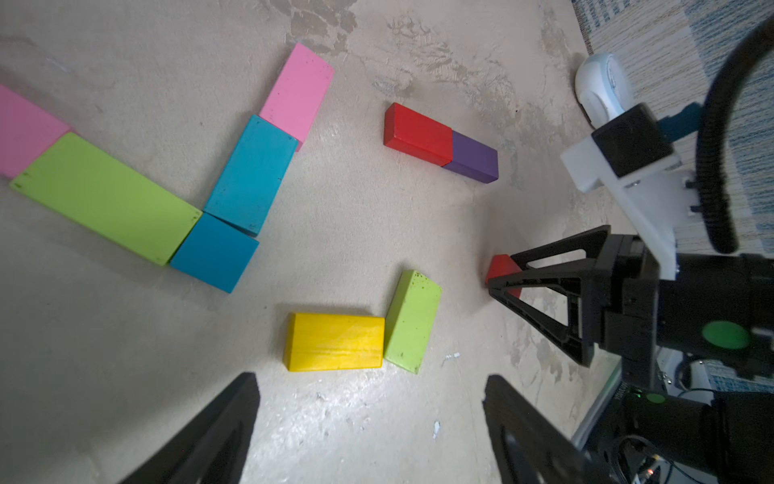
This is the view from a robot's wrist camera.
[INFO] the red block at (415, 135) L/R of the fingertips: Right
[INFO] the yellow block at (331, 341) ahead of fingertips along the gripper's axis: 5.1 cm
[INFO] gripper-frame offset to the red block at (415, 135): 3.2 cm right; 5.8 cm up; 15.9 cm forward
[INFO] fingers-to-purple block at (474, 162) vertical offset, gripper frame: 3.4 cm up
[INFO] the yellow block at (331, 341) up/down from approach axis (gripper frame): 3.4 cm down
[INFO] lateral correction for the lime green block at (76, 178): Left
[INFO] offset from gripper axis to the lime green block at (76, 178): 12.4 cm left; 5.7 cm up
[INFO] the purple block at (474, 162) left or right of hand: Right
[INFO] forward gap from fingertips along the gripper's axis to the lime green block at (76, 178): 4.8 cm
